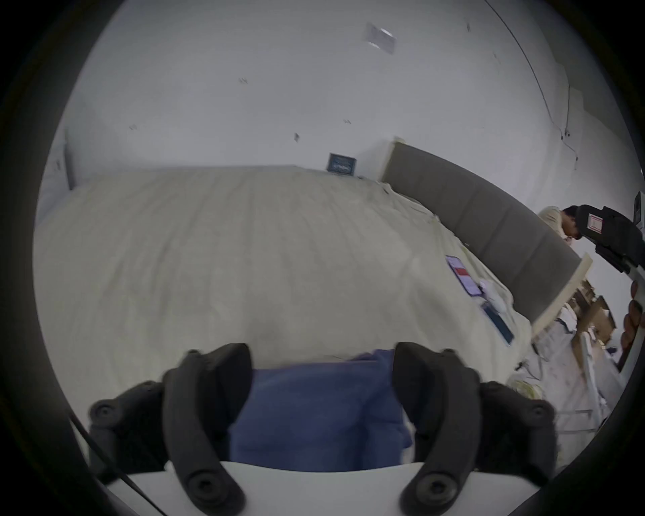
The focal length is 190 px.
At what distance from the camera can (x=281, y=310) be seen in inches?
11.67

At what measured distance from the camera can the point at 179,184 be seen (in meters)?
0.559

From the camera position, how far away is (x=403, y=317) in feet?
1.127

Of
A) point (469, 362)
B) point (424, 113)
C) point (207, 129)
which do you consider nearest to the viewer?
point (469, 362)

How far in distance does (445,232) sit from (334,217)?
47.0 cm

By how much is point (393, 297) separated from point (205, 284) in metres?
0.366

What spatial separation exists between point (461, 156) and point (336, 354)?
189.6 centimetres

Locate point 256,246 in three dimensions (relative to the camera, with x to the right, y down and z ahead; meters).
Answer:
(-0.146, -0.028, 0.398)

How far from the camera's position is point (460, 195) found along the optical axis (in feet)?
2.054

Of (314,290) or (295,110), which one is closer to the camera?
(314,290)

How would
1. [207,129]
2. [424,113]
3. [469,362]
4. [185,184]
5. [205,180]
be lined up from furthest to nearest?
[424,113] → [207,129] → [205,180] → [185,184] → [469,362]

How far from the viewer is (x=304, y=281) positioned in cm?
35.7

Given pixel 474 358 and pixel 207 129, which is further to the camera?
pixel 207 129

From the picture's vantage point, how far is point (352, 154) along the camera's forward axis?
3.495 ft

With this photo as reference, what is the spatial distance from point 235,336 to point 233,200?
0.437 m

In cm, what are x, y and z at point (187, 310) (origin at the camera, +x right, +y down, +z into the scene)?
(-21.3, 8.2, 24.4)

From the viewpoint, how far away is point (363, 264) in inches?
17.16

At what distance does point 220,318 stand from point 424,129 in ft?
5.137

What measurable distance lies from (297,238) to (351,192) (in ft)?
1.525

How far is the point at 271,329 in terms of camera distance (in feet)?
0.876

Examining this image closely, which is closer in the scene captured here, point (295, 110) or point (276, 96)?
point (276, 96)

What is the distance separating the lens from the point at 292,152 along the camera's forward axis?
961mm

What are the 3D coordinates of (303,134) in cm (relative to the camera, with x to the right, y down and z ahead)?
(-10.6, -69.0, 91.1)
